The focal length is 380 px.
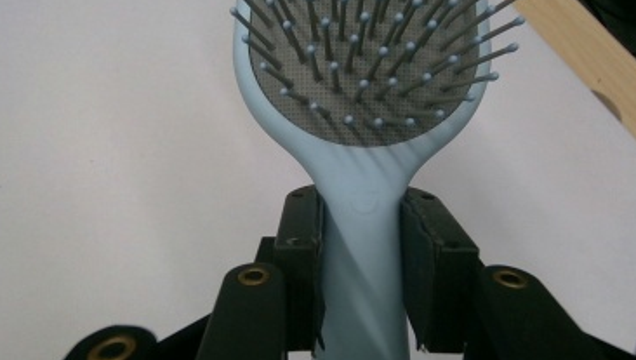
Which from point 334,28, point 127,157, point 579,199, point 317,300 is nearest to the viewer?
point 317,300

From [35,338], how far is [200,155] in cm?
14.2

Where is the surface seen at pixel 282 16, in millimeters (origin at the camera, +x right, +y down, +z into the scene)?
(-9, -40, 93)

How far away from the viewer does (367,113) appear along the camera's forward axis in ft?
0.314

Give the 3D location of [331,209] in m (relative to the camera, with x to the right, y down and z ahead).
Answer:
(0.003, 0.007, 0.093)

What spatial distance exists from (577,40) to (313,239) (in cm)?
40.9

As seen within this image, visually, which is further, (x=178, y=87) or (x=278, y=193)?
(x=178, y=87)

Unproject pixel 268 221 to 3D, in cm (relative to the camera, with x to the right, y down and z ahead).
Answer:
(-3.3, 2.8, 24.9)

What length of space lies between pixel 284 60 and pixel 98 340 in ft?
0.233

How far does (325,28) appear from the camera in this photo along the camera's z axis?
0.089 meters

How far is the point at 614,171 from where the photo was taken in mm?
289

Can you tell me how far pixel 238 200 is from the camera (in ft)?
0.829

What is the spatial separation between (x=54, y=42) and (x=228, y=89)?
0.135 metres

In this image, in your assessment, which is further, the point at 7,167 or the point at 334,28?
the point at 7,167

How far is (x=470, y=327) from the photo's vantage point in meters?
0.068

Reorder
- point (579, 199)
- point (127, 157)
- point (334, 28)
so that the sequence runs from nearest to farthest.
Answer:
point (334, 28), point (127, 157), point (579, 199)

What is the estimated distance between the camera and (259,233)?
0.246 meters

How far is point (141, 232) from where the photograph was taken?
239 mm

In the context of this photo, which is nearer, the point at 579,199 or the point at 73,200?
the point at 73,200

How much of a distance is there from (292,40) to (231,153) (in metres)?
0.182

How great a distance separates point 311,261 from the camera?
0.071 meters

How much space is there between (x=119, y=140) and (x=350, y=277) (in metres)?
0.232

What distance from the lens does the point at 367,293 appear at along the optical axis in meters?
0.085
